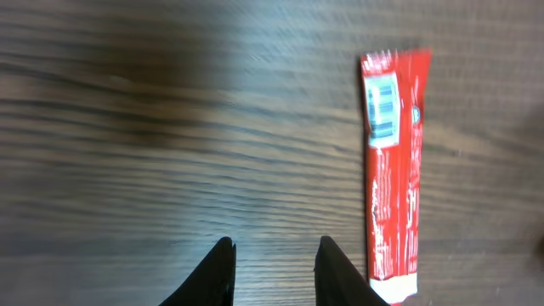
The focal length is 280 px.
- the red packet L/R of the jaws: right
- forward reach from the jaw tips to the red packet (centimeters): 5.9
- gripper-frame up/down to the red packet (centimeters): up 5.1
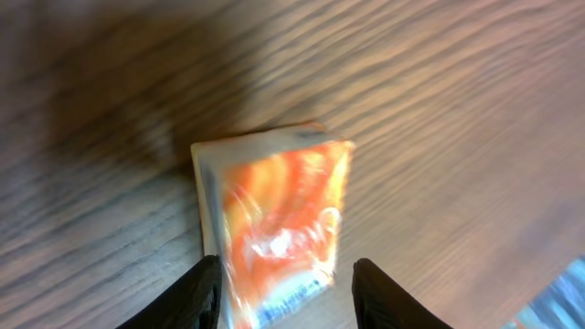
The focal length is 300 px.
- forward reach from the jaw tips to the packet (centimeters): 1.3
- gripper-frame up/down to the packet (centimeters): up 2.9
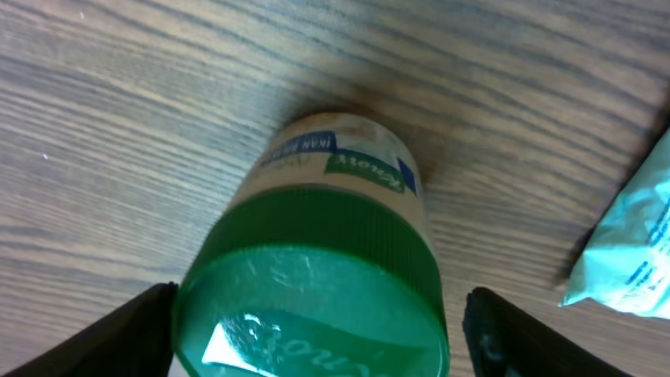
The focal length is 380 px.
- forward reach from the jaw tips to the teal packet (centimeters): 3.9
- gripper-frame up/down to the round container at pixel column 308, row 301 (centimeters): up 1.3
